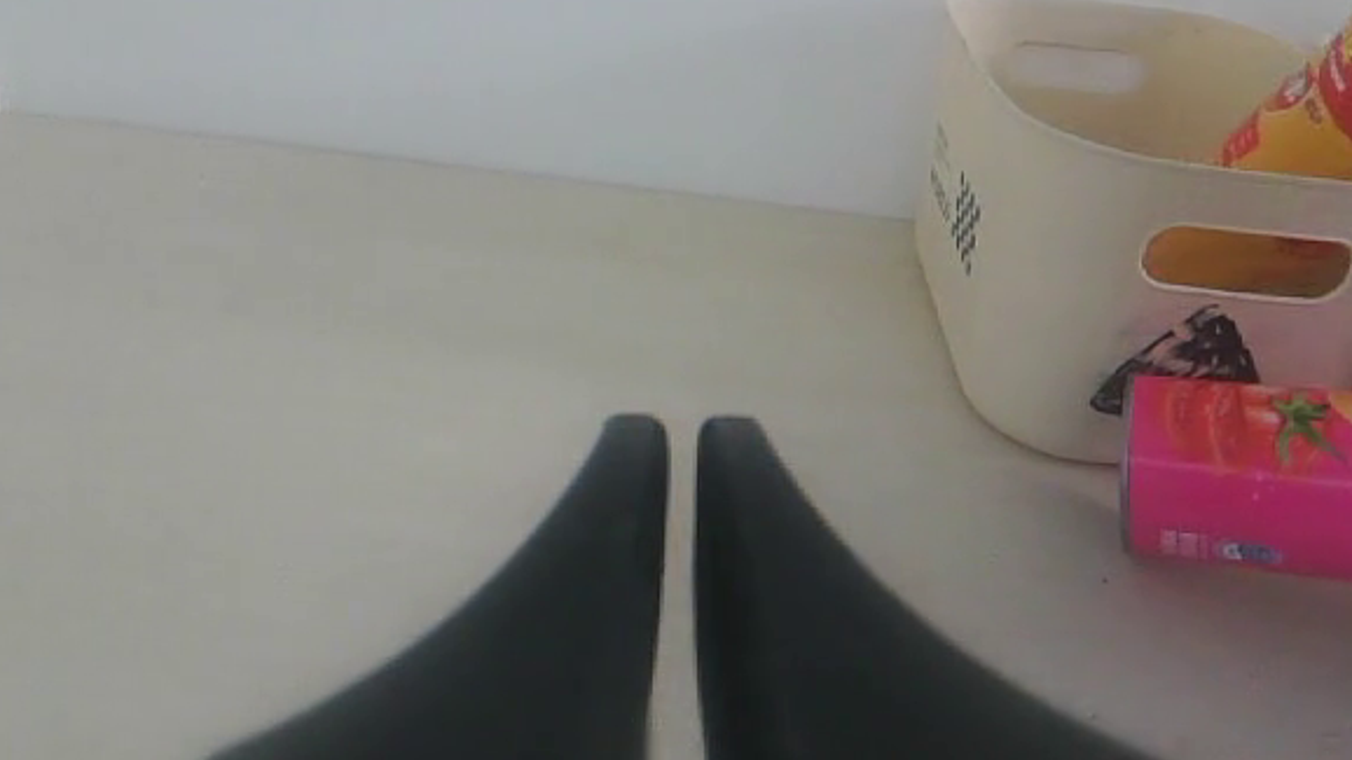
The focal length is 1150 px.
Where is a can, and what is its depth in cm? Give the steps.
Position in the image: (1243, 475)
Endpoints: (1281, 572), (1301, 389)
Size in pixels = √((1301 - 1281)² + (572 - 389)²) = 184 px
Actual size ≈ 5.5 cm
Depth = focal length × actual size / size in pixels = 1150 × 5.5 / 184 = 34.4 cm
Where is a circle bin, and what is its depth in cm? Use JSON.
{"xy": [1081, 106], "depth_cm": 61.8}
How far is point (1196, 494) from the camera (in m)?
0.340
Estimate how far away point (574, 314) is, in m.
0.526
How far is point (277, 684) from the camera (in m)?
0.329
